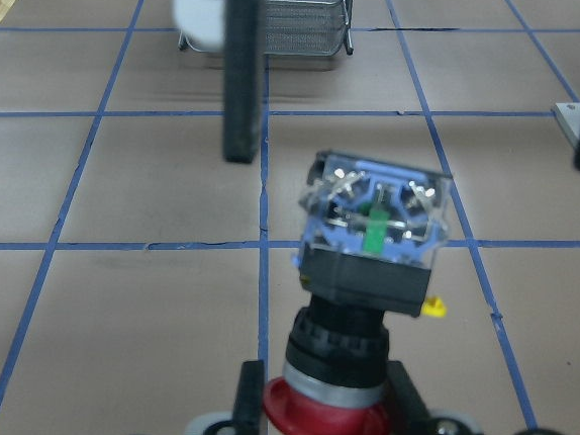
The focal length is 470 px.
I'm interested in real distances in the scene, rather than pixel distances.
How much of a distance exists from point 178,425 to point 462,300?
0.305 meters

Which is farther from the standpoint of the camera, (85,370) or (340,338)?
(85,370)

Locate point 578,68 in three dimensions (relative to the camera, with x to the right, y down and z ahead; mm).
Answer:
(479, -248, 778)

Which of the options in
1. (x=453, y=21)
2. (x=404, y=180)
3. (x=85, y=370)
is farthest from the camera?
(x=453, y=21)

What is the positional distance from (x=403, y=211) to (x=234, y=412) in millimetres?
69

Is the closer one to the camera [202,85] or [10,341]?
[10,341]

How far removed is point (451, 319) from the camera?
18.74 inches

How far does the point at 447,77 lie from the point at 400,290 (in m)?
0.712

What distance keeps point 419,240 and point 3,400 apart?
438mm

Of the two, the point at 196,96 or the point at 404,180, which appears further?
the point at 196,96

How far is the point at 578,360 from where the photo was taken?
1.482ft

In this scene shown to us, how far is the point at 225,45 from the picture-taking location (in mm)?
115

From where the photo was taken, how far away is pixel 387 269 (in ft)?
0.382

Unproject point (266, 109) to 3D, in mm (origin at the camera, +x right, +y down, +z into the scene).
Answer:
(-35, -157, 681)

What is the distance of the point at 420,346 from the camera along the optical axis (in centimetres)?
45.6

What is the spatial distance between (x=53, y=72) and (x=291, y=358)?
747 mm

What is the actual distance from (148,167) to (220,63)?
251 mm

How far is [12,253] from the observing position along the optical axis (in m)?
0.508

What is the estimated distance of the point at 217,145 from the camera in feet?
2.066

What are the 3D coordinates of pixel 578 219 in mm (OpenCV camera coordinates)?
(349, 2, 567)

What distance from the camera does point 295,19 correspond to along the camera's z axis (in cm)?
75.1

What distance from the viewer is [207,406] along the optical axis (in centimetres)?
41.3

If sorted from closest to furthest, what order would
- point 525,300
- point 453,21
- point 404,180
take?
point 404,180 < point 525,300 < point 453,21
